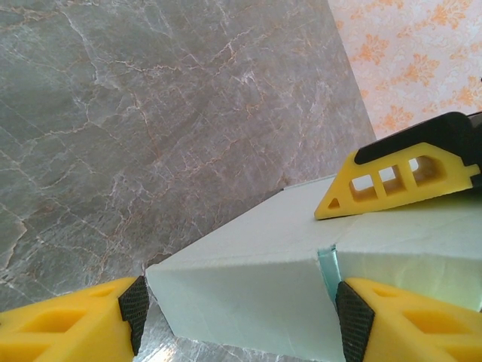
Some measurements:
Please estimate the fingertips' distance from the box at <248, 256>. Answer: 23 mm
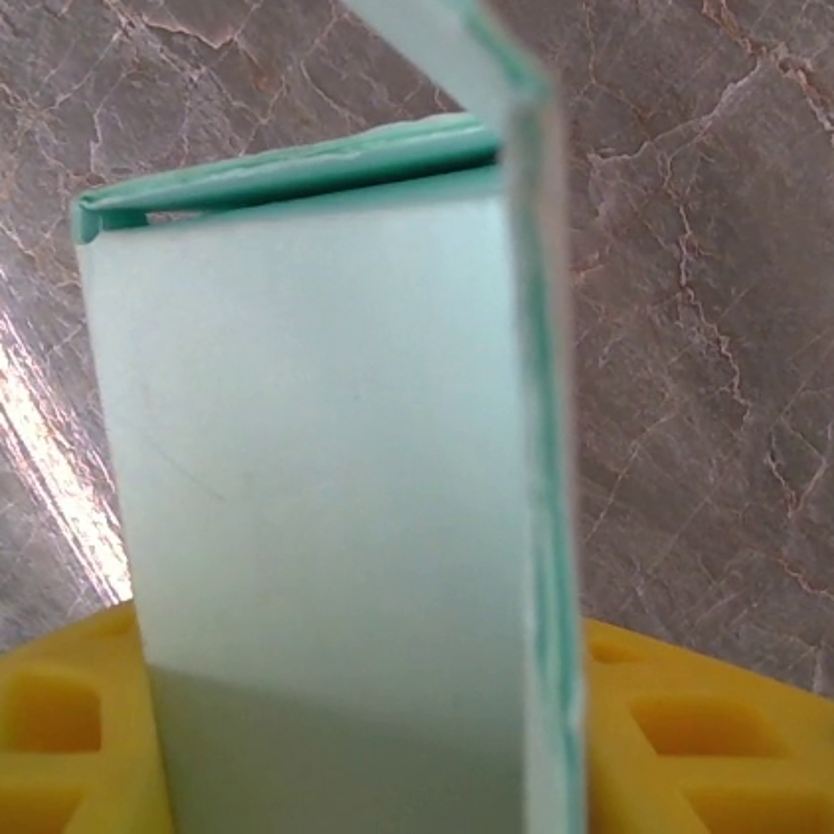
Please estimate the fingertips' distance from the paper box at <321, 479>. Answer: 38 mm
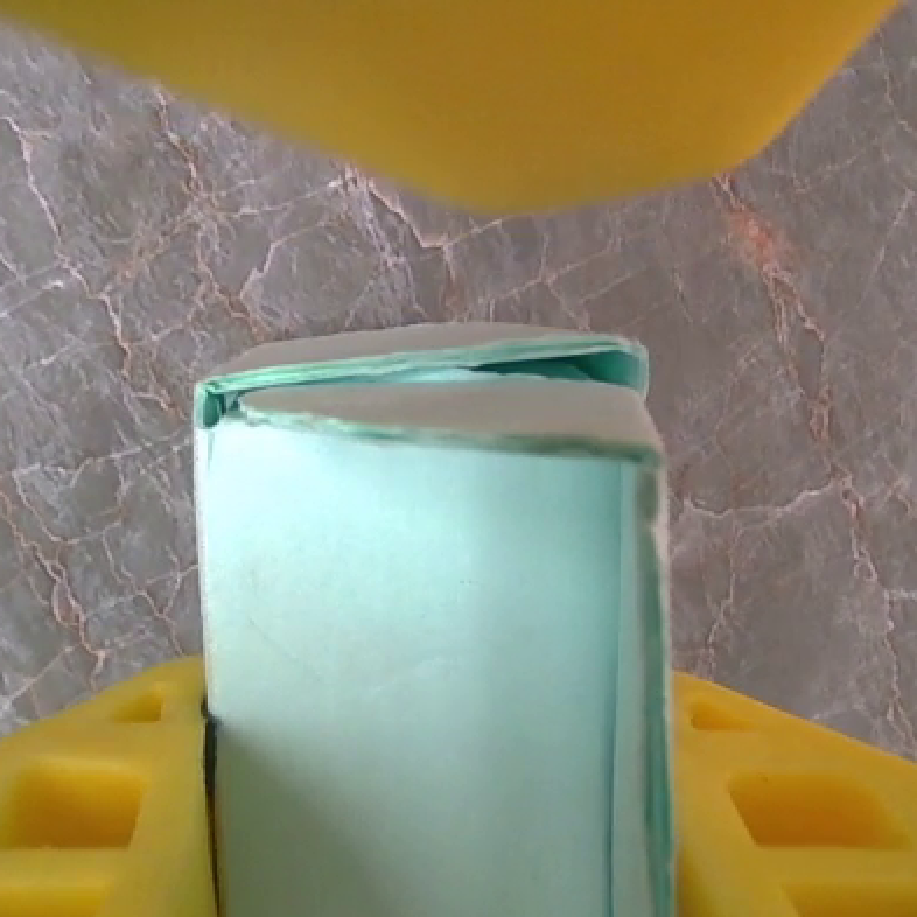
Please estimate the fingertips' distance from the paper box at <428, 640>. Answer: 24 mm
